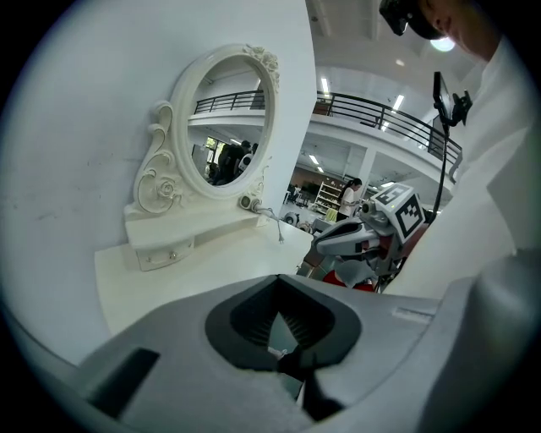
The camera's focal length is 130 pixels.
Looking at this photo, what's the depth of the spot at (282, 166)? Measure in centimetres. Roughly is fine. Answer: 102 centimetres, roughly.
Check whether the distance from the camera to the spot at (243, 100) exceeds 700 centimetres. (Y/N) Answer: N
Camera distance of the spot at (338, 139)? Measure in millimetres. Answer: Roughly 2668 millimetres.
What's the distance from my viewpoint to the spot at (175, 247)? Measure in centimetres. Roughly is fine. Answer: Maybe 31 centimetres.
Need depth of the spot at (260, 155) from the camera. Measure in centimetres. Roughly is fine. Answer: The spot at (260, 155) sits about 70 centimetres away.
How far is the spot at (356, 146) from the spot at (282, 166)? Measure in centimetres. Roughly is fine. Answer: Close to 288 centimetres.
